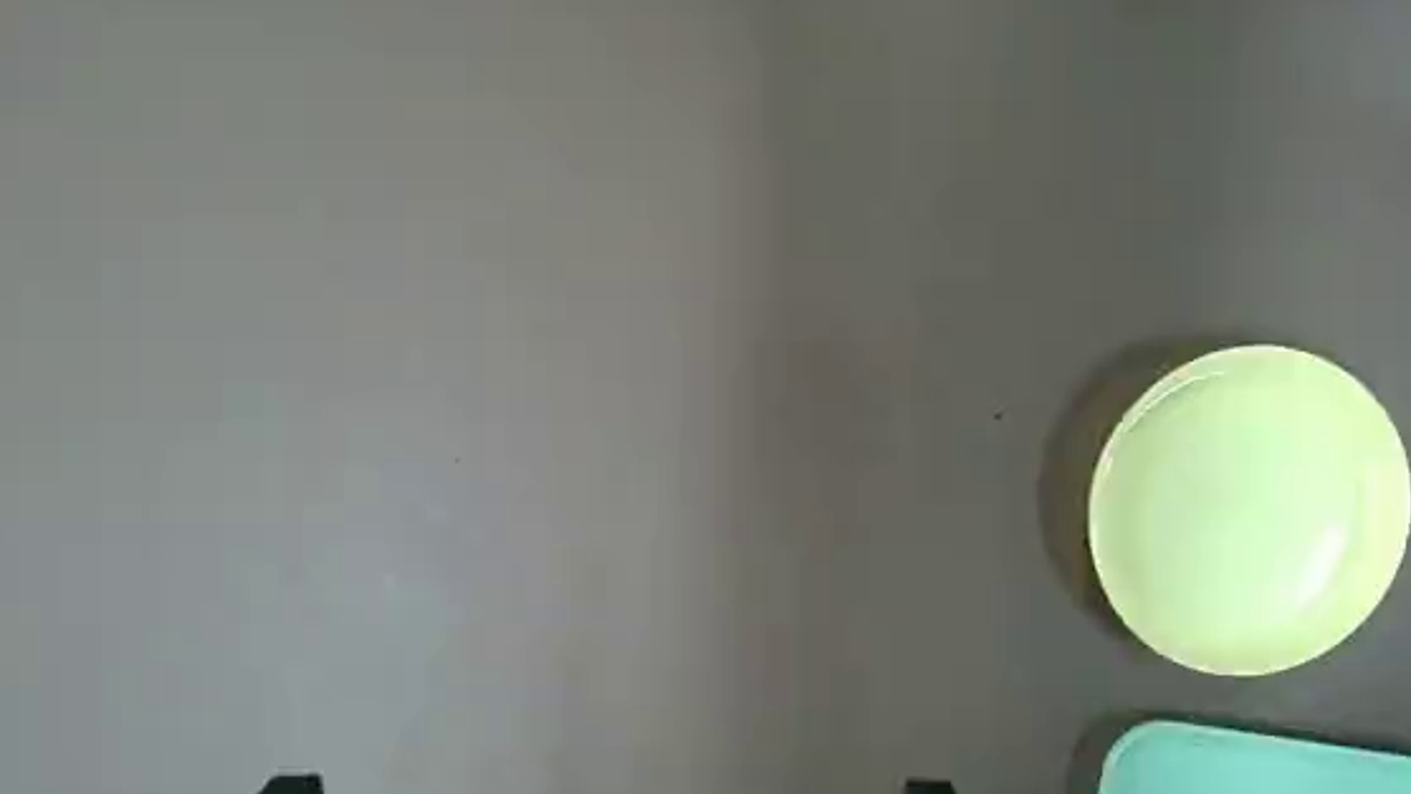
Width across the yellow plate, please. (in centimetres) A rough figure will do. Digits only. 18
